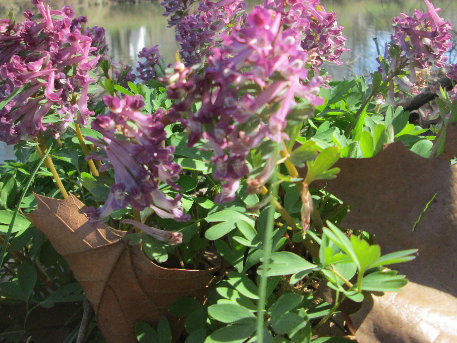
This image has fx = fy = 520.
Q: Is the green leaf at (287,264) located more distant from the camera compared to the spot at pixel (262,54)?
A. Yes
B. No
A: A.
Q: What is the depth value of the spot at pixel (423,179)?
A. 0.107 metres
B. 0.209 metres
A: B.
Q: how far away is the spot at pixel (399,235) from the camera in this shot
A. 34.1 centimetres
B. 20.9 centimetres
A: B.
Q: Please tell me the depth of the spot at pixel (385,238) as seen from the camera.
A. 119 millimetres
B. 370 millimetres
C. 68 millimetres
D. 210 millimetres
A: D.
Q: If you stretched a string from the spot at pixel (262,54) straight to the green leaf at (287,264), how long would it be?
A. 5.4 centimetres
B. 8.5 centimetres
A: B.
